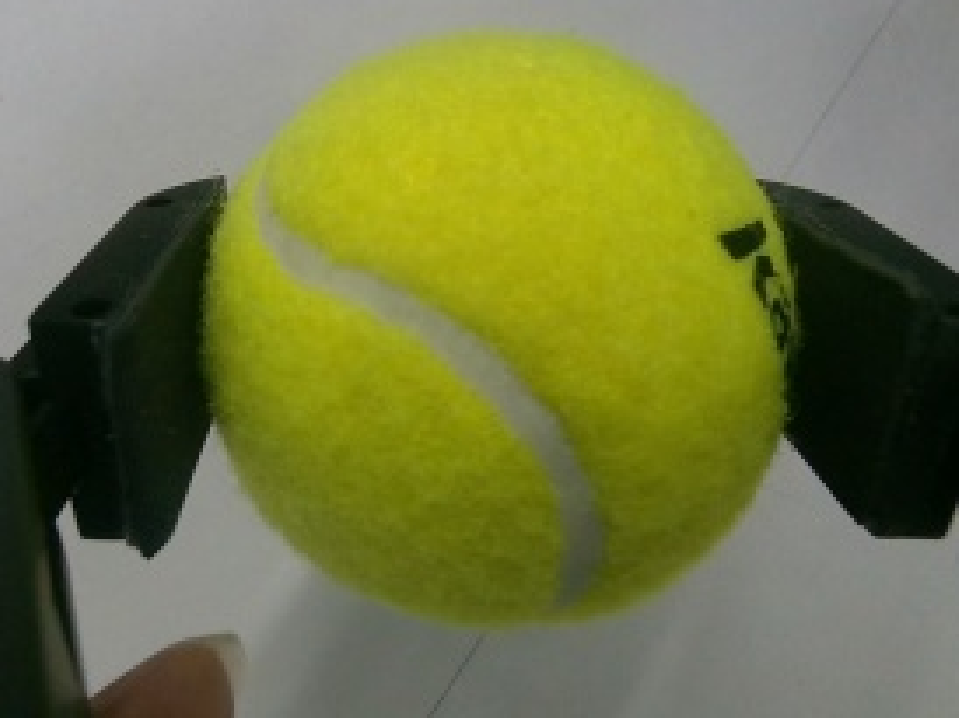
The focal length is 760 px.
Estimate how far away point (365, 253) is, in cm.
7.5
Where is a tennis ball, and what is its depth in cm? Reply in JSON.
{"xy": [502, 288], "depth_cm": 7.2}
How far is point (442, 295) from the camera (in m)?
0.073
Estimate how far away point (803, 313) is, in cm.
9.5
